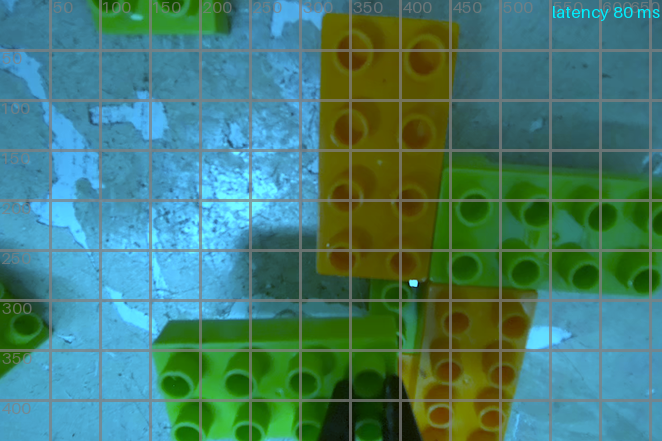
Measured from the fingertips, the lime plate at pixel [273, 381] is 2.5cm away.
